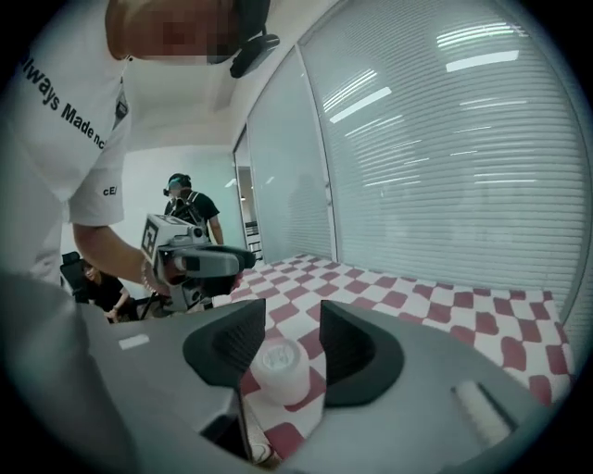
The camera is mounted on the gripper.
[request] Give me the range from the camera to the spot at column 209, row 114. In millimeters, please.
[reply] I'd estimate 2215 millimeters.
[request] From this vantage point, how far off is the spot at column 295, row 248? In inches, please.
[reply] I'd estimate 44.1 inches.
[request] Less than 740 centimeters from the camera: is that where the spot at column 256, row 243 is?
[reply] yes
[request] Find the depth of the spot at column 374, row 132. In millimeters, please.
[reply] I'd estimate 474 millimeters.
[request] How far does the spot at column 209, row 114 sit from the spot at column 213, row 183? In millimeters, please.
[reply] About 1680 millimeters, straight-line.
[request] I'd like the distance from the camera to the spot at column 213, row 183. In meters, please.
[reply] It's roughly 2.358 meters from the lens.
